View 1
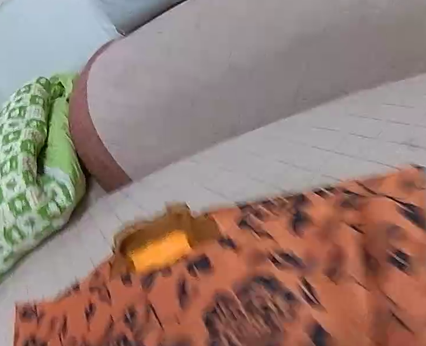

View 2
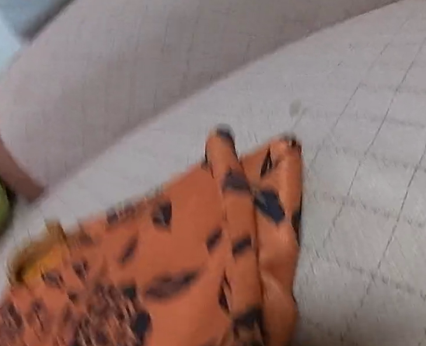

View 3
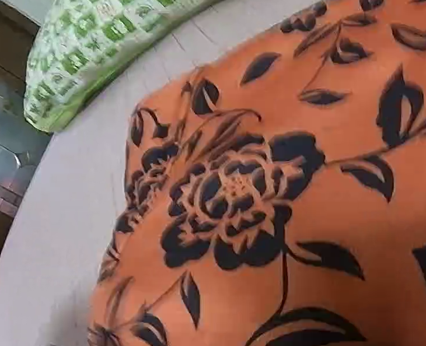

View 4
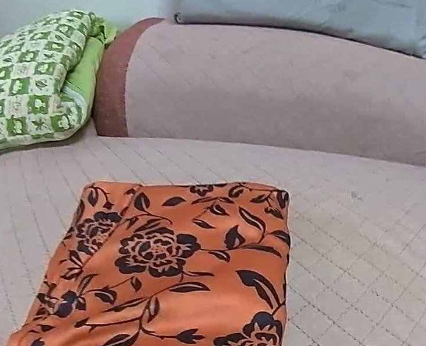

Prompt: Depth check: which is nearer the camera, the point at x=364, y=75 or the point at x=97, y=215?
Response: point at x=97, y=215

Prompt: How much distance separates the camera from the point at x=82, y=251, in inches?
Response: 13.3

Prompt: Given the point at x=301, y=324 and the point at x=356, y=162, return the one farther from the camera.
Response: point at x=356, y=162

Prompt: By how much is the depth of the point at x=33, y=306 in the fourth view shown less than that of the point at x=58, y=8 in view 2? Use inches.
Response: 9.6

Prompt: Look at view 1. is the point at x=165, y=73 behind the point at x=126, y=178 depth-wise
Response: no

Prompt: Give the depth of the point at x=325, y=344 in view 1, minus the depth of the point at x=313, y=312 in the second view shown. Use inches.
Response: 1.2

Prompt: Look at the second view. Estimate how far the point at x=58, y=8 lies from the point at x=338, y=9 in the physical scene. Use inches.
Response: 17.6

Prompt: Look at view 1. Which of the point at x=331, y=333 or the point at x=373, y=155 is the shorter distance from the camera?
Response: point at x=331, y=333

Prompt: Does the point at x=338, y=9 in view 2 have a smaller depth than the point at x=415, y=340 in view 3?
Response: no

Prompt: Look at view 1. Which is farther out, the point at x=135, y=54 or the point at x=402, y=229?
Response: point at x=135, y=54

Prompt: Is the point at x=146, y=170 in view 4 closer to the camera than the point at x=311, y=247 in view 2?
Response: no

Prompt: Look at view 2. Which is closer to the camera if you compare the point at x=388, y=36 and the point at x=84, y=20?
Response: point at x=388, y=36

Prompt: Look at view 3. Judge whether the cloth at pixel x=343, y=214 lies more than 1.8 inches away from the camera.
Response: yes

